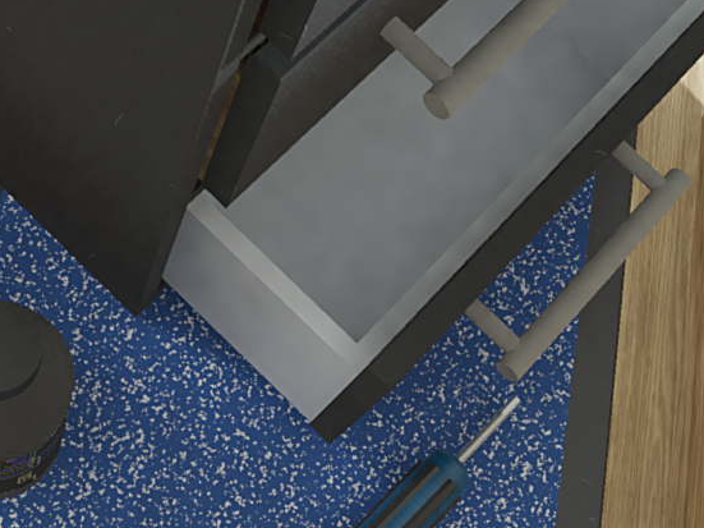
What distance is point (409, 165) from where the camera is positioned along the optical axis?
0.637 meters

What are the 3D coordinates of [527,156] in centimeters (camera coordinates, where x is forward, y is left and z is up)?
(65.2, -8.0, 4.9)

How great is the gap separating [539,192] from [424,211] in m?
0.105

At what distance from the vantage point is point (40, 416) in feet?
1.550

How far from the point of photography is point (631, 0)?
0.625 meters

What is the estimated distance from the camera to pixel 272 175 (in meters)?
0.620

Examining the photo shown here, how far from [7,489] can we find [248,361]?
11.2 cm

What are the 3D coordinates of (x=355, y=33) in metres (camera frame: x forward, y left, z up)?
(0.429, -0.001, 0.070)

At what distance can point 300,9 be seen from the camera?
14.07 inches

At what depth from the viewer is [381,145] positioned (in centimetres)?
63.7

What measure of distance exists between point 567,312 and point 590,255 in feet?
0.313

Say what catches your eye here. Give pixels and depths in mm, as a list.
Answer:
- screwdriver [409, 510]: 579 mm

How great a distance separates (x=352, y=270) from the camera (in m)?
0.615

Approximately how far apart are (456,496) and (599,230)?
0.153 m

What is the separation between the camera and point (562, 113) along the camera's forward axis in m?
0.664
